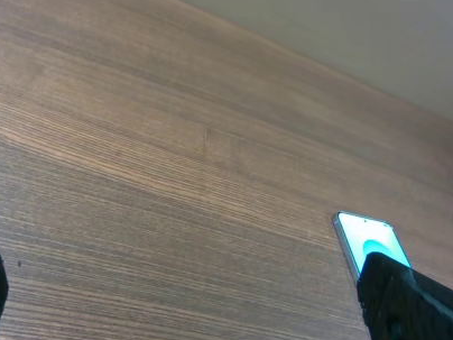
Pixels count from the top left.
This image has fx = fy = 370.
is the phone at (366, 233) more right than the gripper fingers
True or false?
True.
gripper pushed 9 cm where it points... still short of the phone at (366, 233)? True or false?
True.
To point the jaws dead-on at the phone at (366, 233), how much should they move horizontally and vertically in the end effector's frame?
Right 17.0 cm, down 15.5 cm.
